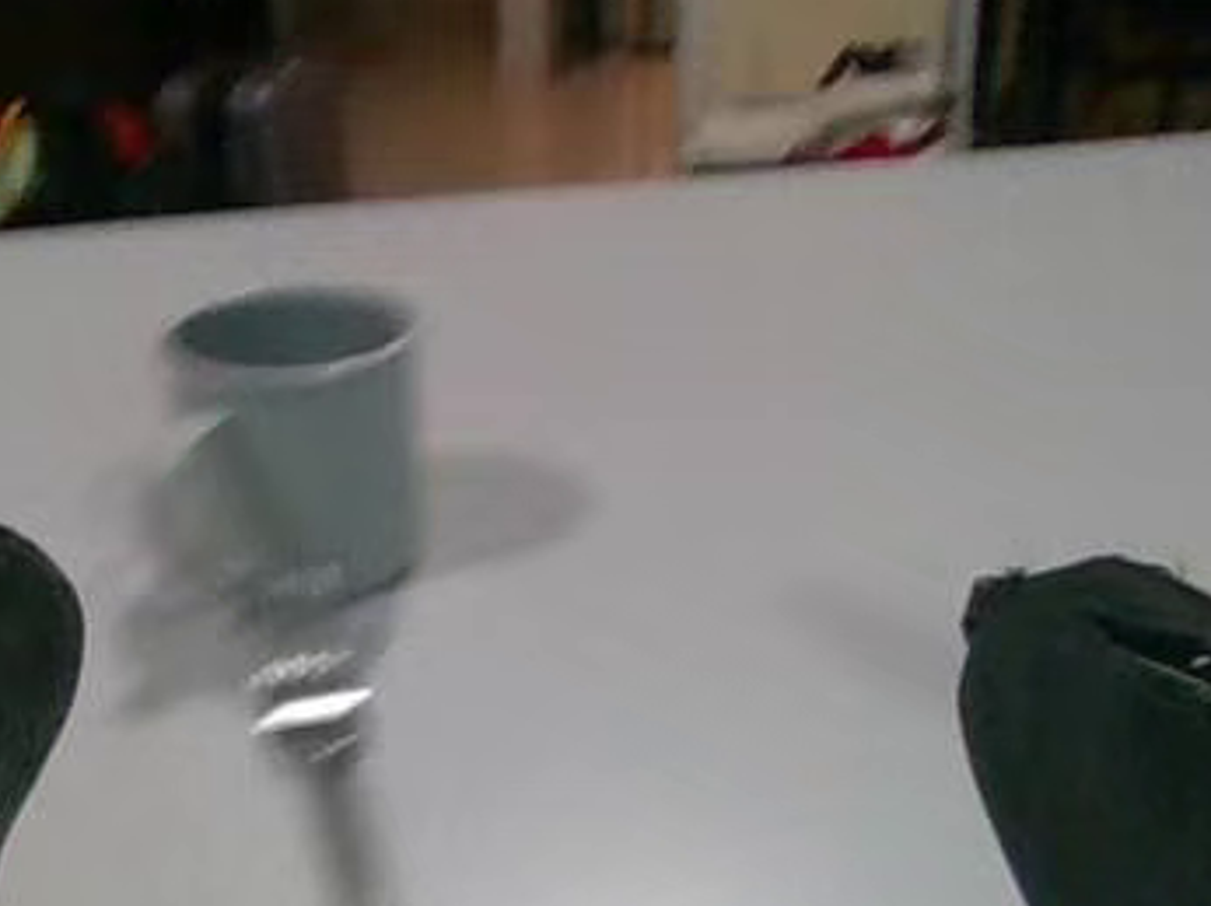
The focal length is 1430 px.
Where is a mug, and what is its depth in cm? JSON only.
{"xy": [295, 379], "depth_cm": 39.1}
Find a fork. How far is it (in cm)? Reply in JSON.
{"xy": [309, 690], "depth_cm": 39.5}
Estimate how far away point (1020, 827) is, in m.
0.094
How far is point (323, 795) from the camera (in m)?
0.356
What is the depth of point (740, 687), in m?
0.388
